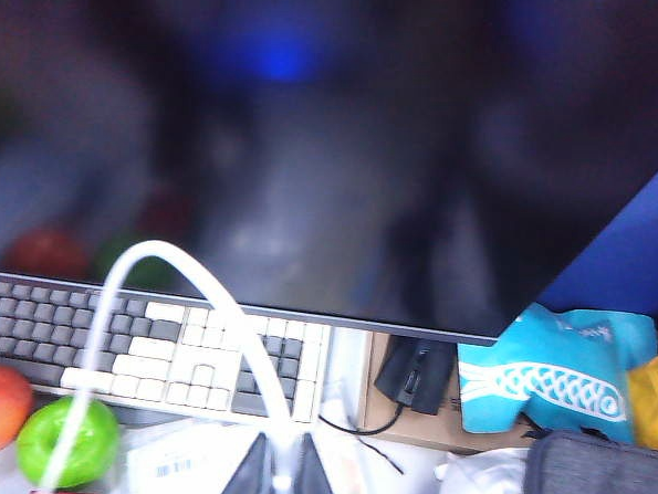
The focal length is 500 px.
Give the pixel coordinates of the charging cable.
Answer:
(192, 282)

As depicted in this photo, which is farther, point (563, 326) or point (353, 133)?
point (563, 326)

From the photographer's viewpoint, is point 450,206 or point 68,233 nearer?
point 450,206

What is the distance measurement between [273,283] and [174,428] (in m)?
0.237

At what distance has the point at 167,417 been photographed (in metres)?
0.498

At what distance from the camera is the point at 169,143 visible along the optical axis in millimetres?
241

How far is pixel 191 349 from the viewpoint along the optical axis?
503 mm

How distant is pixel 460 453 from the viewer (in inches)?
19.89

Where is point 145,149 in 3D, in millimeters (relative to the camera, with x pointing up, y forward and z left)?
(48, 247, 90)

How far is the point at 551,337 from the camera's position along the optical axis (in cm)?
51.5

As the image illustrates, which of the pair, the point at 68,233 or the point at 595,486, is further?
the point at 595,486

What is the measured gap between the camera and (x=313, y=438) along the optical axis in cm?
50.1

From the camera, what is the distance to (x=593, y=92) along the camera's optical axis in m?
0.196

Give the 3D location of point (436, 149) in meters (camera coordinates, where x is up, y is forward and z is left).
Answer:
(0.044, 0.229, -0.049)

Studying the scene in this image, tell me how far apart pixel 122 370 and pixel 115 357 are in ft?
0.050

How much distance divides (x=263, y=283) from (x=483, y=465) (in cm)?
27.5

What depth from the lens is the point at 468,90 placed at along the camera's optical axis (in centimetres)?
20.0

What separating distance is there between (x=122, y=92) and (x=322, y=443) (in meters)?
0.391
